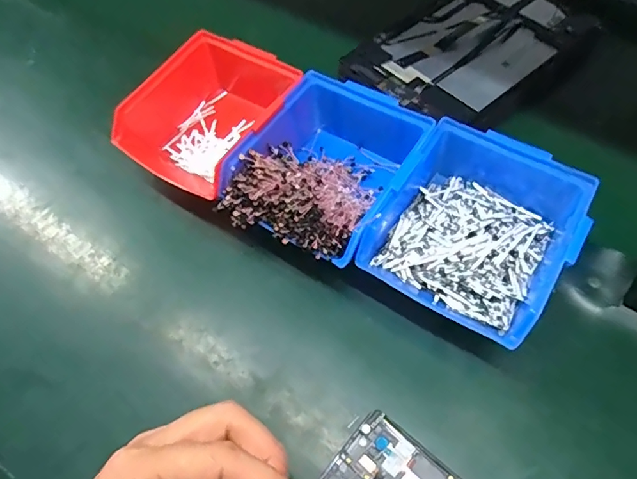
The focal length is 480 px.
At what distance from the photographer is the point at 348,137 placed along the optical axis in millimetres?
439

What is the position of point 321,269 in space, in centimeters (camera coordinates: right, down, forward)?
(0.2, 2.5, 39.2)

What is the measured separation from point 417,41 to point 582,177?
0.805ft

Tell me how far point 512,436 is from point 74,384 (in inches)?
12.00

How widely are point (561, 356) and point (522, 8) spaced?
0.381 metres

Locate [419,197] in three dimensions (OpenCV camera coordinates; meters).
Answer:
(0.081, -0.034, 0.381)

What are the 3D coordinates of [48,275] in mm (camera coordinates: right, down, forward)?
(-224, 30, 395)

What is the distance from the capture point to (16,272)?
39.8 cm

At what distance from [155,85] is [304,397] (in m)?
0.289

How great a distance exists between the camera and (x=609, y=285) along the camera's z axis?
14.02 inches

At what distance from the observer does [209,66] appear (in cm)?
45.4

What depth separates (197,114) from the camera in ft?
1.542

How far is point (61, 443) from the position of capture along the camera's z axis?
32.7 cm

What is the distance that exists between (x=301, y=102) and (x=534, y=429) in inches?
11.92

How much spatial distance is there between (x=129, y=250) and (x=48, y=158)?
145mm

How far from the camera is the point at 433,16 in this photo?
51.2 cm

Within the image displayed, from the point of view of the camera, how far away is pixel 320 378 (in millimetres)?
341

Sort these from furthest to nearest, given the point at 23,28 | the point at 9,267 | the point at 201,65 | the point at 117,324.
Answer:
the point at 23,28 > the point at 201,65 > the point at 9,267 > the point at 117,324

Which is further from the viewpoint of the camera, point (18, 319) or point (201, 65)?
point (201, 65)

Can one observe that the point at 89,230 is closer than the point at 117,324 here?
No

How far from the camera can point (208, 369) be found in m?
0.347

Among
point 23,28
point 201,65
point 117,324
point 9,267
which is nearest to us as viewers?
point 117,324

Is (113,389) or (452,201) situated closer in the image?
(113,389)
